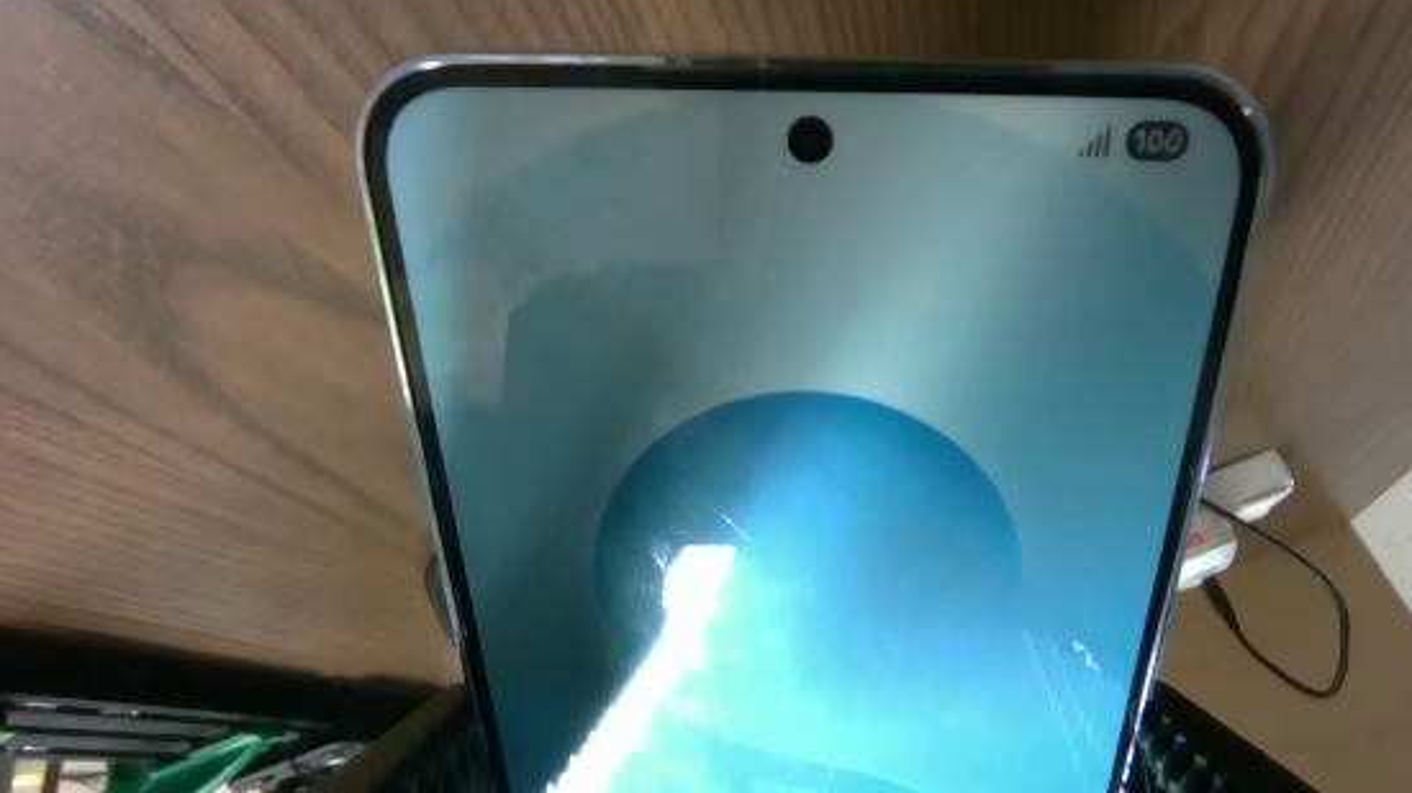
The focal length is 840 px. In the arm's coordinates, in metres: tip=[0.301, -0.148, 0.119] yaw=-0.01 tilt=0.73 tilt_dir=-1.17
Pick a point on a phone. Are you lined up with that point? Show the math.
Phone: pixel (812, 301)
Where the gripper would land, going straight down: (814, 729)
Gap right in the picture ≈ 0.010 m
Gap up in the picture ≈ 0.042 m
Picture right, in the arm's axes = (cos(yaw), sin(yaw)) = (cos(-0.01), sin(-0.01)) = (1.000, -0.010)
Picture up, in the arm's axes = (-sin(yaw), cos(yaw)) = (0.010, 1.000)
Move = gap right * picture right + gap up * picture up = 0.010 * (1.000, -0.010) + 0.042 * (0.010, 1.000) = (0.010, 0.042) m
Goal = tip + move = (0.301, -0.148) + (0.010, 0.042) = (0.311, -0.106) m
Length of the move = sqrt(0.010^2 + 0.042^2) = 0.043 m
Lined up (within 0.02 m)? 0.043 >= 0.02, so no
